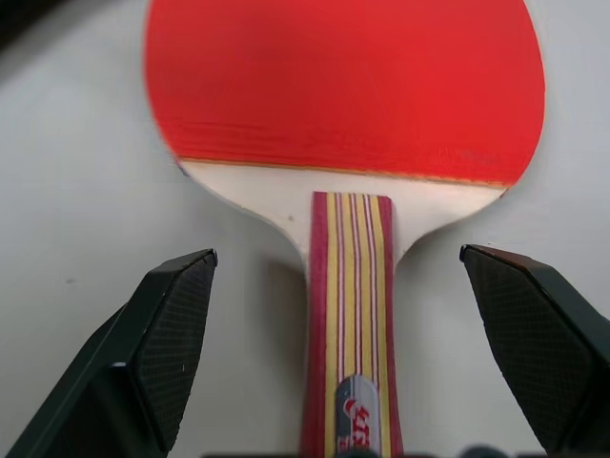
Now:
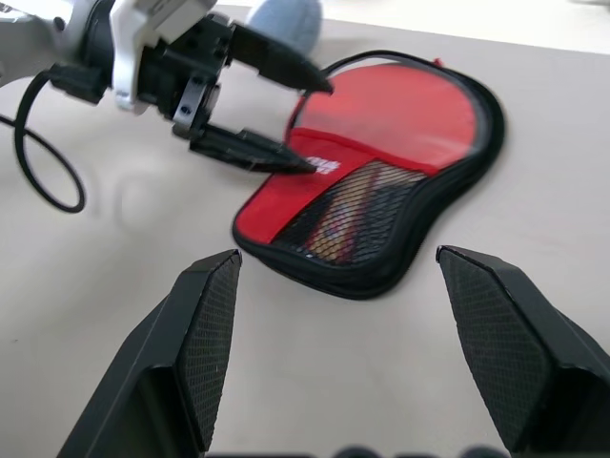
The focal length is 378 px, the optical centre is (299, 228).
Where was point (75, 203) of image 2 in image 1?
out of view
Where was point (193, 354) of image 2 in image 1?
on the gripper
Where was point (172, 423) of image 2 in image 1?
on the gripper
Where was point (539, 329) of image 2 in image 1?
on the gripper
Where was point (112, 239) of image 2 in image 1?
out of view
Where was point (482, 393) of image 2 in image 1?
on the gripper
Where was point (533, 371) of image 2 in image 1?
on the gripper
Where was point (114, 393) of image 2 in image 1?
on the gripper
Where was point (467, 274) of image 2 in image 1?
on the gripper
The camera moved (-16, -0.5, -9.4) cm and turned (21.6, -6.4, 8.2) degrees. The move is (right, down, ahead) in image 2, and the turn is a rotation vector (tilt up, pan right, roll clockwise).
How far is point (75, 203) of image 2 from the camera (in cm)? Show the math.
In image 1: out of view, so can't triangulate
Depth ≈ 28.6 cm
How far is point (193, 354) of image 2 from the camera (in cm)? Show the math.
In image 1: it moves with the camera, so can't triangulate
Depth ≈ 6.6 cm
